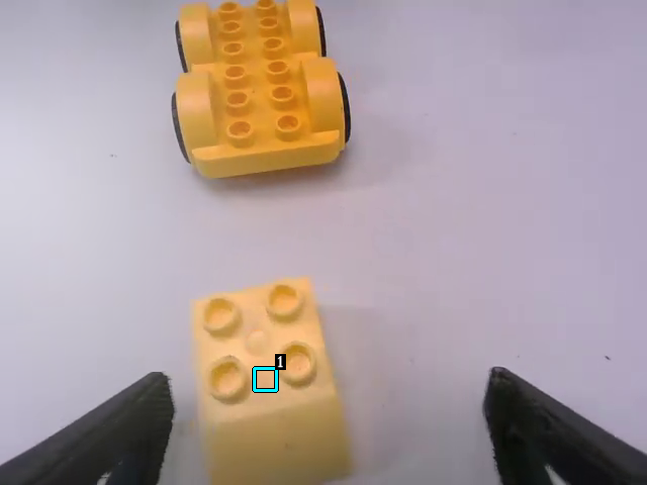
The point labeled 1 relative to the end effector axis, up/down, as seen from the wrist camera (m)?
up: 0.006

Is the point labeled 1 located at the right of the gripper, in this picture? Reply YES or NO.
NO

